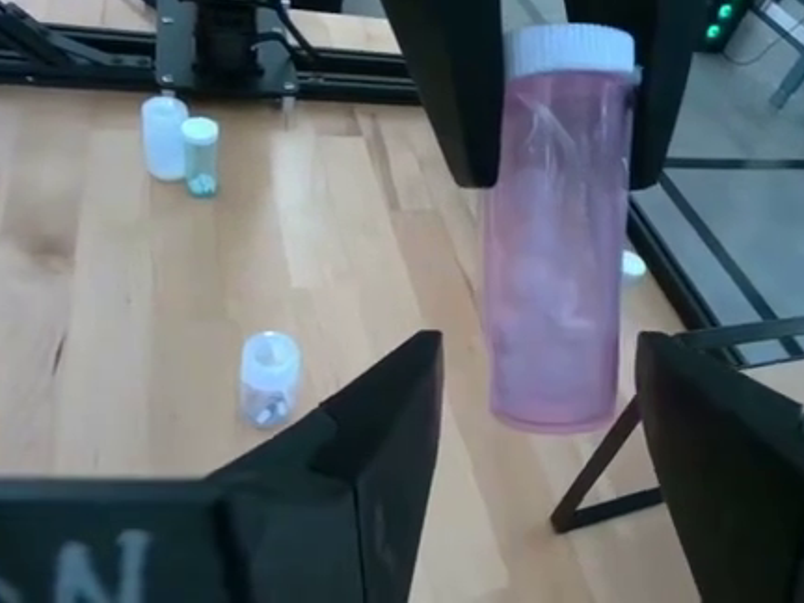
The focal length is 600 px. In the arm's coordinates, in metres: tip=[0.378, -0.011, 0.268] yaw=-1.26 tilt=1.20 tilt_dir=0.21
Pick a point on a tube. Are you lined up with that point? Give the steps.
Tube: pixel (553, 241)
Going straight down, the gripper lands at: (540, 364)
Error right in the image ≈ -0.007 m, ignoring height (the point only appears right of the landing spot because of the viewpoint)
Error up in the image ≈ 0.002 m
Image right, in the arm's axes = (cos(yaw), sin(yaw)) = (cos(-1.26), sin(-1.26)) = (0.306, -0.952)
Image up, in the arm's axes = (-sin(yaw), cos(yaw)) = (0.952, 0.306)
Move = error right × image right + error up × image up = -0.007 × (0.306, -0.952) + 0.002 × (0.952, 0.306) = (0.000, 0.007) m
Target = tip + move = (0.378, -0.011) + (0.000, 0.007) = (0.378, -0.004) m
Length of the move = √(0.000² + 0.007²) = 0.007 m
Lined up (within 0.02 m)? 0.007 < 0.02, so yes
